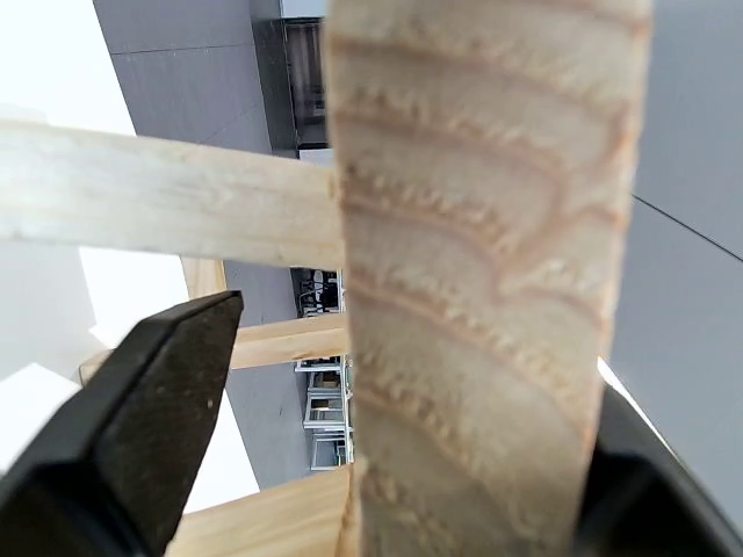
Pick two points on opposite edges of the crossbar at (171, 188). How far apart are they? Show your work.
Physical size ≈ 2.1 cm
Opposite edges: (166, 253), (175, 142)
Size in the image = √((175 − 166)² + (253 − 142)²) = 111 px
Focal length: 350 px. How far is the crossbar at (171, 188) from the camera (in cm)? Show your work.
Depth = focal length × physical size / size in the image = 350 × 2.1 / 111 = 6.6 cm
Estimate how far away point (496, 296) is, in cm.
4.0
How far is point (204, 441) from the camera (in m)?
0.076
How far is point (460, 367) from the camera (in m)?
0.044
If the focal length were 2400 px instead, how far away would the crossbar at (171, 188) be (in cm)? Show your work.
Depth = focal length × physical size / size in the image = 2400 × 2.1 / 111 = 45.4 cm
